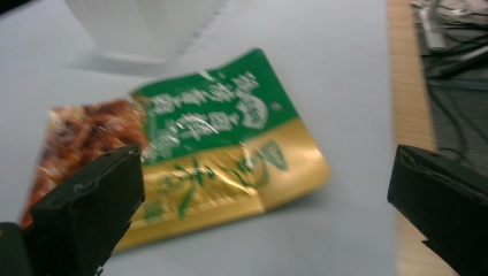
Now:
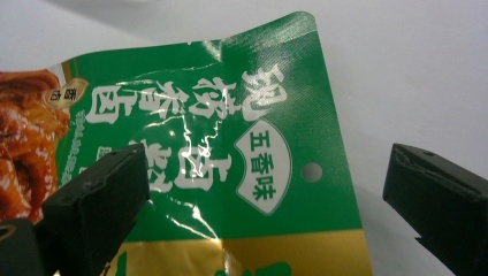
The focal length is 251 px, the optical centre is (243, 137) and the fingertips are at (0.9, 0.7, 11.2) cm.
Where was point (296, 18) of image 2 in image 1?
[252, 50]
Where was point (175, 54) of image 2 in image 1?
[193, 77]
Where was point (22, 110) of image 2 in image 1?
[116, 116]
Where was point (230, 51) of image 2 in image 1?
[222, 70]
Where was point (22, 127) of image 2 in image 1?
[119, 123]
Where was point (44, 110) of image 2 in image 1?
[129, 113]
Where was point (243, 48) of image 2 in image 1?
[228, 68]
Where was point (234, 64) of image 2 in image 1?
[225, 76]
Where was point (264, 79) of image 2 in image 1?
[243, 78]
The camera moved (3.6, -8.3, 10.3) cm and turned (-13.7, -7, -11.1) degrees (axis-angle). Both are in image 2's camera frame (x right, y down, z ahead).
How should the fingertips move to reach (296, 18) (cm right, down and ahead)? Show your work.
Match in image 1: (252, 50)
Lens distortion: small
Without the rotation = (252, 50) rotated by (13.7, 7, 11.1) degrees = (311, -20)
Parallax in y = -20 - 18 = -38 px
Pixels from centre = -20 - 137 = -157 px
Depth = (focal length × move down - pixels from centre × move ahead) / parallax = (251 × (-8.3) - (-157) × 10.3) / (-38) = (-2083.3 - (-1617.1)) / (-38) = -466.2 / (-38) = 12.3 cm
Right of the camera = (x - centre x) × depth / focal length = (296 - 243) × 12.3 / 251 = 2.6 cm
Down from the camera = (y - centre y) × depth / focal length = (18 - 137) × 12.3 / 251 = -5.8 cm
Offset = (right, down, depth) - fingertips = (2.6, -5.8, 12.3) - (0.9, 0.7, 11.2) = (1.7, -6.5, 1.1) cm
Would closing now pinch that exact spot? no
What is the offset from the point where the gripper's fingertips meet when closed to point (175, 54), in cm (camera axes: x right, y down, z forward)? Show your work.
Match in image 1: (193, 77)
Lens distortion: small
Without the rotation = (193, 77) rotated by (13.7, 7, 11.1) degrees = (241, 4)
Parallax in x = 241 - 175 = 66 px
Pixels from centre = 241 - 243 = -2 px
Depth = (focal length × move right - pixels from centre × move ahead) / parallax = (251 × 3.6 - (-2) × 10.3) / 66 = (903.6 - (-20.6)) / 66 = 924.2 / 66 = 14.0 cm
Right of the camera = (x - centre x) × depth / focal length = (175 - 243) × 14.0 / 251 = -3.8 cm
Down from the camera = (y - centre y) × depth / focal length = (54 - 137) × 14.0 / 251 = -4.6 cm
Offset = (right, down, depth) - fingertips = (-3.8, -4.6, 14.0) - (0.9, 0.7, 11.2) = (-4.7, -5.3, 2.8) cm
Would closing now pinch that exact spot? no
